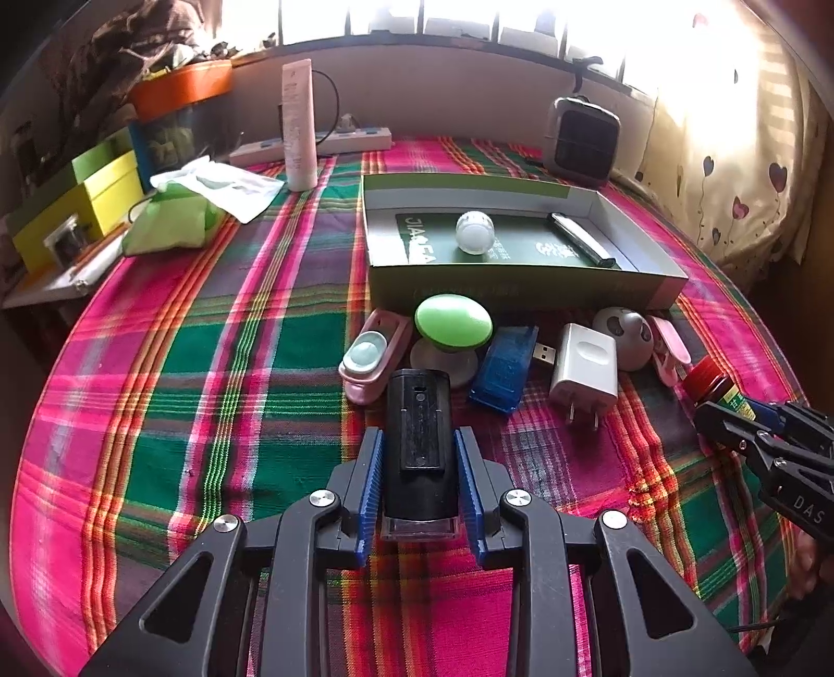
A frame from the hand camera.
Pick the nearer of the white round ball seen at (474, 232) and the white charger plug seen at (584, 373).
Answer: The white charger plug
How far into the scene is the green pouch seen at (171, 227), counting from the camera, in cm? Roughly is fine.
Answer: 20 cm
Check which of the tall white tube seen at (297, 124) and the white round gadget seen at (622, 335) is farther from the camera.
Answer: The tall white tube
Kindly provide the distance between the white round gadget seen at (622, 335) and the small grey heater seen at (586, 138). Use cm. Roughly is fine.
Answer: 38 cm
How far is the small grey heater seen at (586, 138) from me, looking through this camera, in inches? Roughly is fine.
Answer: 13 in
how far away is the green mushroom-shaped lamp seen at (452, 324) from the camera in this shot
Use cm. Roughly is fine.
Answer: 13 cm
